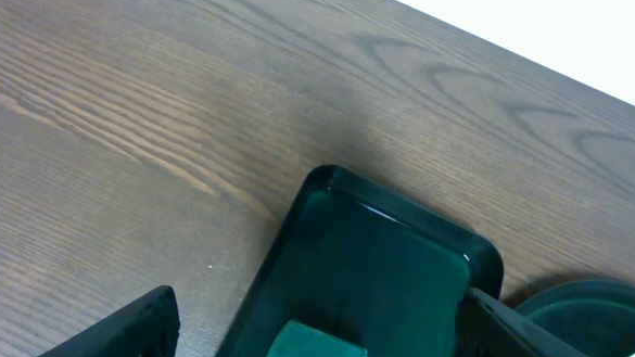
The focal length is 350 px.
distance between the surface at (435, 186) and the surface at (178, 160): 25.5cm.
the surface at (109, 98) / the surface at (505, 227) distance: 41.4cm.
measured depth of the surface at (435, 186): 36.4cm.
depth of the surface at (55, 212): 28.8cm.
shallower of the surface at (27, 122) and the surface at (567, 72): The surface at (27, 122).
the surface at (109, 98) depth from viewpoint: 33.7cm.
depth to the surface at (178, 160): 32.5cm.
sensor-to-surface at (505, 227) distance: 36.0cm.
